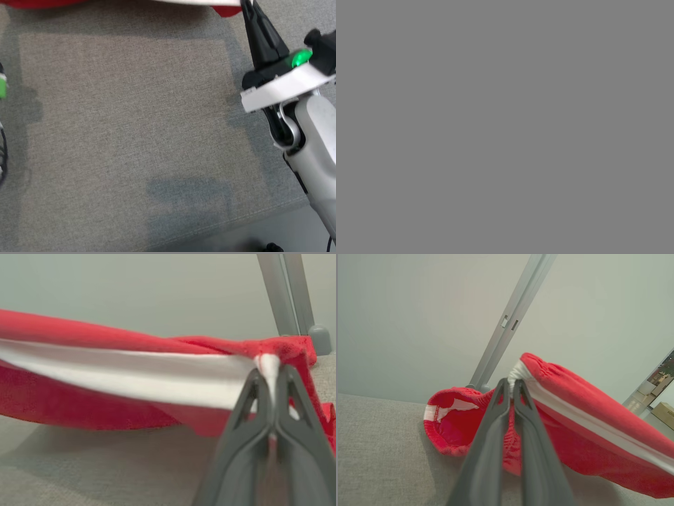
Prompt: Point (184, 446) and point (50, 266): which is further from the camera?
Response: point (50, 266)

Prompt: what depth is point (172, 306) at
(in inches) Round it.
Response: 27 in

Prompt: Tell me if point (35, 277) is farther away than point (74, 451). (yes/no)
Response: yes

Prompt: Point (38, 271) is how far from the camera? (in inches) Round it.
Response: 30 in

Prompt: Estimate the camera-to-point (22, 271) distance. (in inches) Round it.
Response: 31 in

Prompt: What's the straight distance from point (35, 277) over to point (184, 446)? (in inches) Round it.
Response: 25 in

